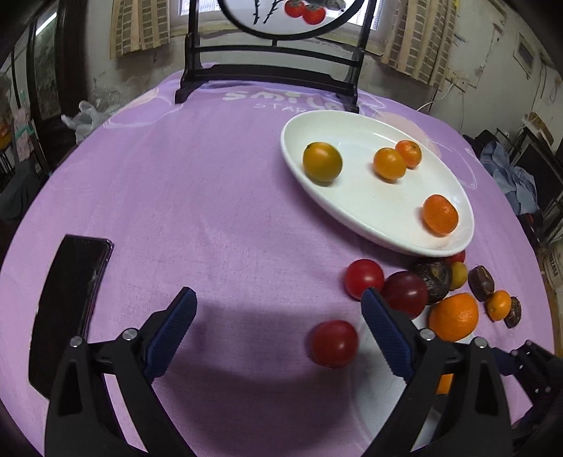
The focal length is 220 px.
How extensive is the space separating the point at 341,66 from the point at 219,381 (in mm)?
1152

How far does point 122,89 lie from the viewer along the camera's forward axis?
2.610ft

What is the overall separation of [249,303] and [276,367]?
0.154ft

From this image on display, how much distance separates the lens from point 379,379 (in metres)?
0.113

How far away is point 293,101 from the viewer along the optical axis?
1.136ft

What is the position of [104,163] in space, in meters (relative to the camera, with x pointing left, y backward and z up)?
(0.222, -0.200, 0.087)

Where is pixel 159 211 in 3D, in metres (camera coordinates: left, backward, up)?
(0.107, -0.173, 0.018)

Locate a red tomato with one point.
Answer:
(334,344)

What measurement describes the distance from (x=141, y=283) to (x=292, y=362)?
120mm

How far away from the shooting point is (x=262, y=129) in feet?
0.883

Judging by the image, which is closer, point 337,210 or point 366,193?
point 337,210

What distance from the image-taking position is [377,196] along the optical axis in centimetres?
21.3

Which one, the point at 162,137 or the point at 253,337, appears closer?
the point at 253,337

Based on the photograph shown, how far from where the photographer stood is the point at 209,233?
0.167 meters

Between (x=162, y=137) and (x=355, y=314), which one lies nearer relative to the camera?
(x=355, y=314)

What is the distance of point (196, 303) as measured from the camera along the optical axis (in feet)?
0.360

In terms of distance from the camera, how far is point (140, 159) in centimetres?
21.1

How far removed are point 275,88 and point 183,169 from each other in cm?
31.9
